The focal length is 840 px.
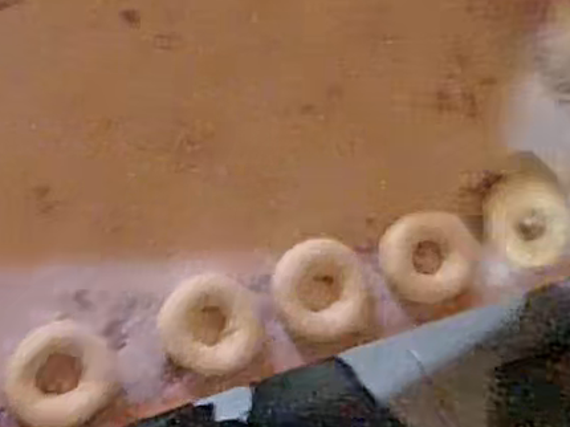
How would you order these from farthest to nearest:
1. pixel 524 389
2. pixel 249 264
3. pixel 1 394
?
pixel 524 389 → pixel 249 264 → pixel 1 394

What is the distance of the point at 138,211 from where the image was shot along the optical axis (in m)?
0.574

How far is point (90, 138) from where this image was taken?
567 mm

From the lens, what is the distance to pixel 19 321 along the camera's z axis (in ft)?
1.744

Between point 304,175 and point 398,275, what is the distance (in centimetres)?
9.6

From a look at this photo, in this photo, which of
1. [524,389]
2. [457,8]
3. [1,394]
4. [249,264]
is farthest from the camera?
[524,389]

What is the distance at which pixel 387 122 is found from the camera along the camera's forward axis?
0.621 meters

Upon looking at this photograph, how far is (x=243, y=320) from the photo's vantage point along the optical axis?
1.859ft

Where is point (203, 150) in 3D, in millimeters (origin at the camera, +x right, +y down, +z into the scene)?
(-58, -45, 590)

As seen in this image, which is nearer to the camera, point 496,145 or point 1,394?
point 1,394

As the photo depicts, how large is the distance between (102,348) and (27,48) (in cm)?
20.7

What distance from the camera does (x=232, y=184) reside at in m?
0.594

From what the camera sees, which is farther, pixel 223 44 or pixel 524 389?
pixel 524 389

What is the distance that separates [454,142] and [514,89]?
67 mm

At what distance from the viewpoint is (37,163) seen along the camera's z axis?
0.555 metres

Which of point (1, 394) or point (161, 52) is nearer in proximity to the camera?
point (1, 394)

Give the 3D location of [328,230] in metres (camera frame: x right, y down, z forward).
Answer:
(0.030, 0.011, 0.608)

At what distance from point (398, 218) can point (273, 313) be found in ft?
0.380

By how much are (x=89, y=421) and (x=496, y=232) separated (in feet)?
1.041

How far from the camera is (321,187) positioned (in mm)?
609

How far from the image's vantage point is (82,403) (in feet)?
1.759

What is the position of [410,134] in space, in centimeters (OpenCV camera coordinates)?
(9.1, -5.8, 62.6)

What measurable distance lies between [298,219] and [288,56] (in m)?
0.118
